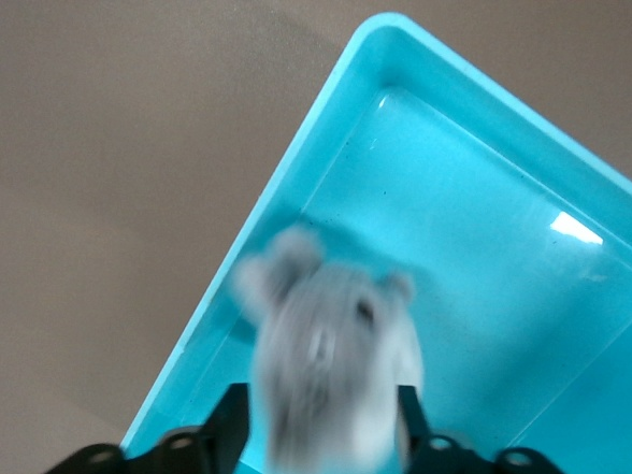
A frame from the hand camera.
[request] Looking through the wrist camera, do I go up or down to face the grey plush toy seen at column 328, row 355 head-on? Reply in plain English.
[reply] Up, toward the grey plush toy seen at column 328, row 355.
